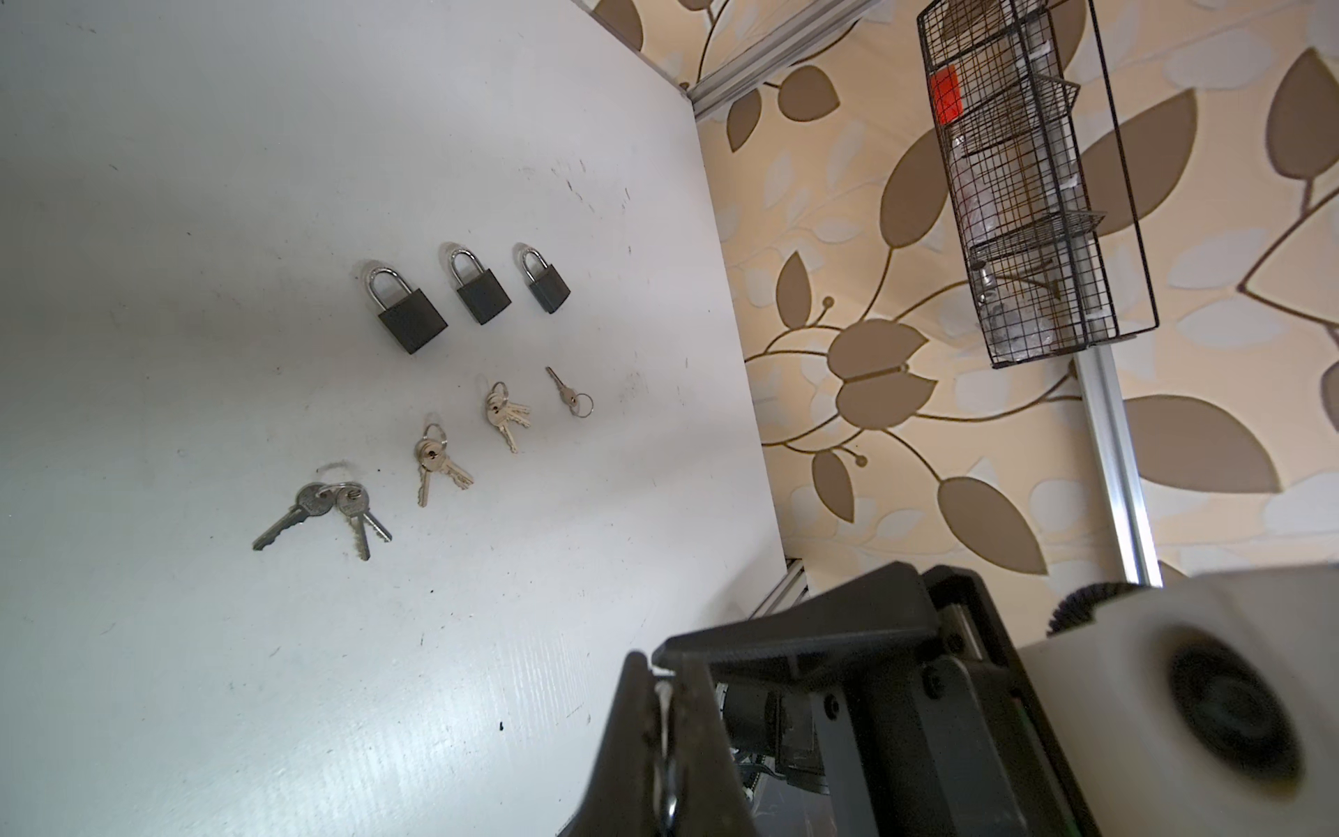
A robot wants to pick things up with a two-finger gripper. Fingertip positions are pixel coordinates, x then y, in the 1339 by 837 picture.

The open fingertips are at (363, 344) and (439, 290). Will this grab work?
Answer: Yes

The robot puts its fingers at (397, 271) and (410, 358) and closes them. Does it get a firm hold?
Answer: No

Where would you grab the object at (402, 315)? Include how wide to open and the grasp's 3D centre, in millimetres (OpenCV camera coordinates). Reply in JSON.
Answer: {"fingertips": [[372, 339], [432, 293]], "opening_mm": 54, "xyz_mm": [-172, -63, 302]}

